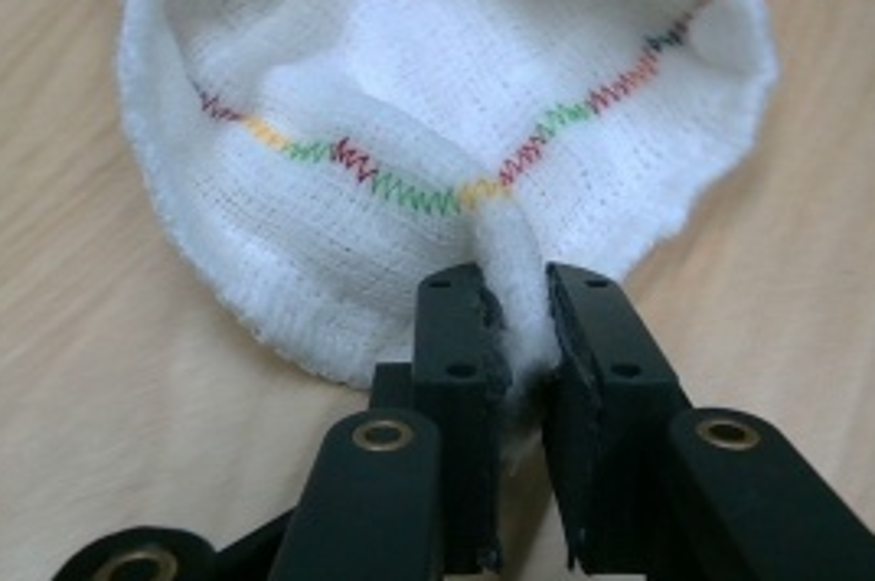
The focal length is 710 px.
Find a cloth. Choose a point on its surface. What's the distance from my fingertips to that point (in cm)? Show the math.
Where the fingertips would meet: at (527, 359), depth ≈ 11.2 cm
Cloth: at (409, 115), depth ≈ 11.7 cm
Forward = object depth - fingertip depth = 11.7 - 11.2 = 0.5 cm
Right of the fingertips ≈ -1.9 cm
Down from the fingertips ≈ -4.0 cm
Total distance = sqrt(forward^2 + right^2 + down^2) = sqrt(0.5^2 + (-1.9)^2 + (-4.0)^2) = 4.5 cm
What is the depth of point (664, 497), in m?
0.076
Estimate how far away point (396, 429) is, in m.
0.075
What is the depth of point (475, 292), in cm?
9.5
